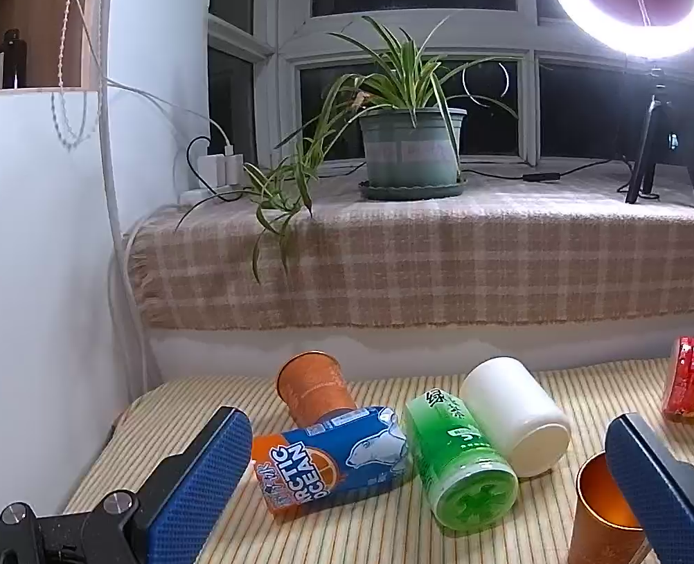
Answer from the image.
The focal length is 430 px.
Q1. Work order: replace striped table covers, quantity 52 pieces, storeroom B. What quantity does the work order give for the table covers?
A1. 52 pieces

Q2. Pick the farther one: the point at (584, 535) or the green bottle located at (458, 465). Answer in a sentence.
A2. I'd go with the green bottle located at (458, 465).

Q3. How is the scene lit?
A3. Brightly, with a ring light at upper right

Q4. Depth to the white jar located at (517, 413), please. [m] Answer in a sentence.
A4. The camera is 0.303 metres from the white jar located at (517, 413).

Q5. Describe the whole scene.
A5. Several containers, including a blue and orange can, a green drink container, a white container and copper-coloured cups, sit on a striped cloth between two gripper fingers. Behind them is a ledge covered in plaid fabric, with a leafy potted plant, cables and a lit ring light on a stand. The windows beyond are dark.

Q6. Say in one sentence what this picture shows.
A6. A two-fingered gripper with blue pads reaches over a striped cloth holding drink containers and cups, with a potted plant on a ledge behind.

Q7. Checking: how far is the orange metal cup located at (602, 531) from my camera right now? [m] Tell me briefly.
A7. Roughly 0.172 metres.

